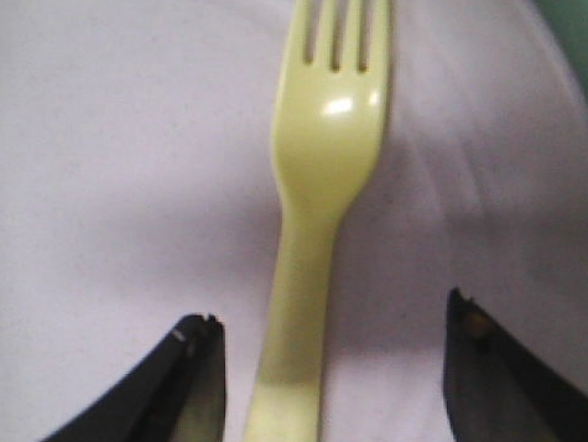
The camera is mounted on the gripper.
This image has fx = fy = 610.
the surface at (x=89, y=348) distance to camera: 6.5 inches
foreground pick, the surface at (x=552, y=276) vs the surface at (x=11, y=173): the surface at (x=552, y=276)
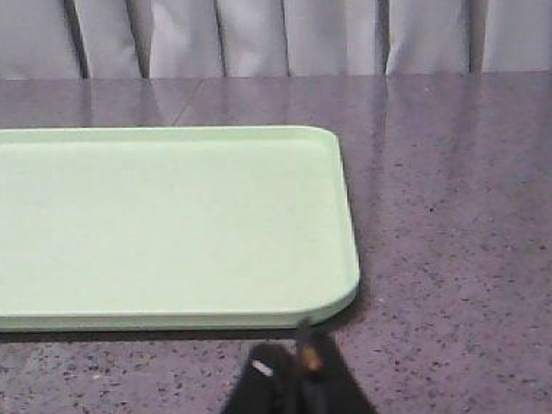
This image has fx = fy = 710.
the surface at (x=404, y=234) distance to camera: 15.2 inches
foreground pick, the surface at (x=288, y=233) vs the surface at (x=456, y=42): the surface at (x=288, y=233)
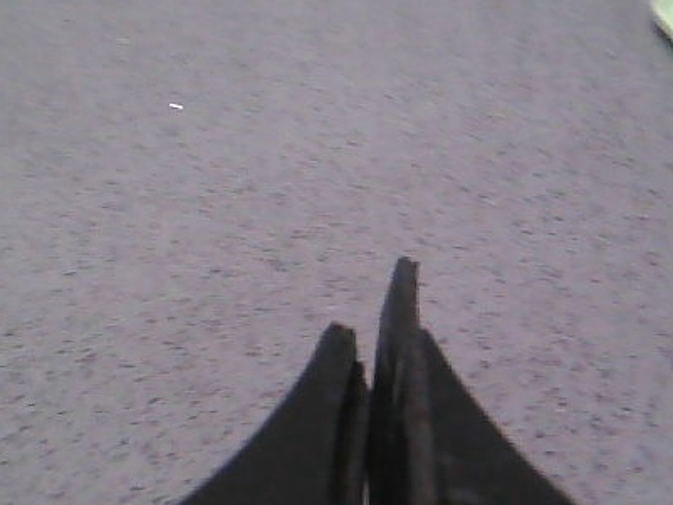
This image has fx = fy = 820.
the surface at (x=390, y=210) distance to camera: 15.3 inches
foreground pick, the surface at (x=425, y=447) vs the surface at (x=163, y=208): the surface at (x=425, y=447)
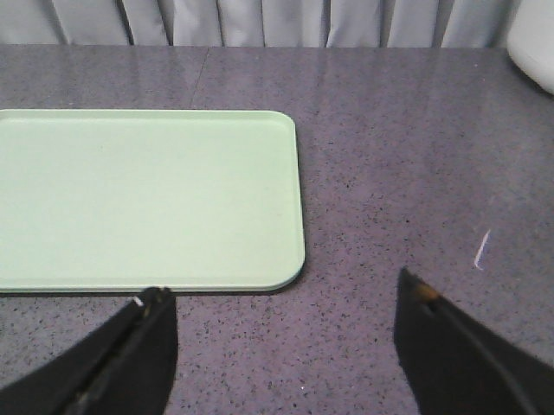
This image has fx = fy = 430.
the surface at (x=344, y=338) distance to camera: 11.9 inches
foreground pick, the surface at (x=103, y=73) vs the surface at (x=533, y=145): the surface at (x=533, y=145)
